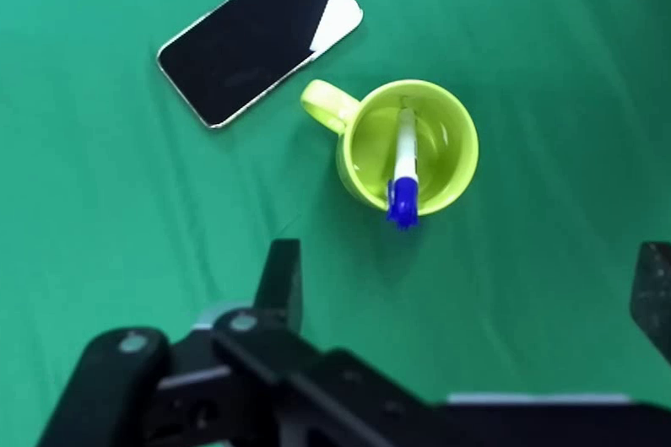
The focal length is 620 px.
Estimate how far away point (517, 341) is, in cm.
49.2
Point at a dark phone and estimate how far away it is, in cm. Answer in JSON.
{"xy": [255, 36], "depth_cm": 46.6}
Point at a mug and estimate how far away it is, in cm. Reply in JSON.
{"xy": [462, 154], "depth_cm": 40.9}
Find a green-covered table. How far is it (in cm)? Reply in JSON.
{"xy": [66, 222], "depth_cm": 45.7}
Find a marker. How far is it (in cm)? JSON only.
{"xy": [405, 158], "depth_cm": 40.5}
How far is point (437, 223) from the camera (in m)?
0.485
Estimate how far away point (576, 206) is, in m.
0.496
